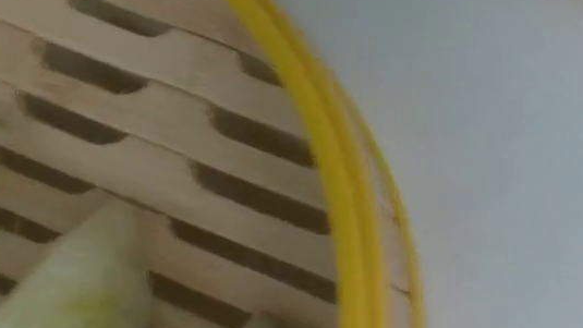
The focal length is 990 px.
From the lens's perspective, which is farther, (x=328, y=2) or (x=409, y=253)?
(x=328, y=2)

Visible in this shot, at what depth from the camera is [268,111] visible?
243mm

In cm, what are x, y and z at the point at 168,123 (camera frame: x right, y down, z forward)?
(-3.0, -1.0, 25.2)

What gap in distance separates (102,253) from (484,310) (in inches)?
3.80

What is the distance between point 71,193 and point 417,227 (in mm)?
89

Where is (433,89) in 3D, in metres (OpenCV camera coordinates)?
(0.039, -0.021, 0.271)

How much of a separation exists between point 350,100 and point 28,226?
8.6 centimetres

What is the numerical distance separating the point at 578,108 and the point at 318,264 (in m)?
0.085

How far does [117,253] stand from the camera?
0.776ft

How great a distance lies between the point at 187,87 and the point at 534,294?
0.103 metres

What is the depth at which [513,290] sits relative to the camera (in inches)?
9.93

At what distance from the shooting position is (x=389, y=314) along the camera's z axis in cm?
21.2

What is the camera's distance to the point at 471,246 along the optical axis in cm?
25.8

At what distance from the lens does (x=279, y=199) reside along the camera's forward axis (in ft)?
0.784

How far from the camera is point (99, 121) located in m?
0.260

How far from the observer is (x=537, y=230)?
0.835 feet

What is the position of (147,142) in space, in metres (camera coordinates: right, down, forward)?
(-0.035, -0.005, 0.252)

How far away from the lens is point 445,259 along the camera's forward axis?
10.18 inches

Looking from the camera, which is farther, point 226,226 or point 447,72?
point 447,72

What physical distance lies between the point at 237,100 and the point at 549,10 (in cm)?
9.1
